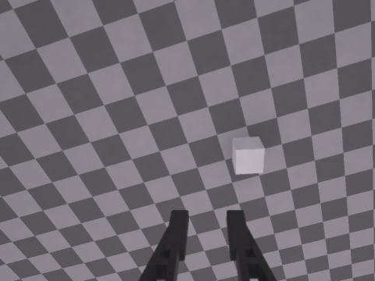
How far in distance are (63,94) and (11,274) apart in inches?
8.07

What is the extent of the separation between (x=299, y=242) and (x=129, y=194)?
16.8 centimetres

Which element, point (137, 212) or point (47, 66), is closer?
point (47, 66)

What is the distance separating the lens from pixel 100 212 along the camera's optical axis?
227 mm

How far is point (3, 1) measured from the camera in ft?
0.520

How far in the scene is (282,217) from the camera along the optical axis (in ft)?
0.728

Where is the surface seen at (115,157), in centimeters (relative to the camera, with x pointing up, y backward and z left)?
(-1.3, -20.2, 5.6)

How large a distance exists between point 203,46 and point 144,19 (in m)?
0.040

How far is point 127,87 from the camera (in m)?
0.177

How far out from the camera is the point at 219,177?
20.6 centimetres

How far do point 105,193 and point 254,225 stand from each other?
13.5cm

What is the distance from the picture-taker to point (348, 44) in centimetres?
15.6

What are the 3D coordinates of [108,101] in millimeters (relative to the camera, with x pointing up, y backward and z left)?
(28, -182, 55)

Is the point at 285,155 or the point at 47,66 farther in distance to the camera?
the point at 285,155

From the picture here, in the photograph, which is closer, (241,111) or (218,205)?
(241,111)

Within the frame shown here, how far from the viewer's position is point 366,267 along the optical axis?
0.812 feet

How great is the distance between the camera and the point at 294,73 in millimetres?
166
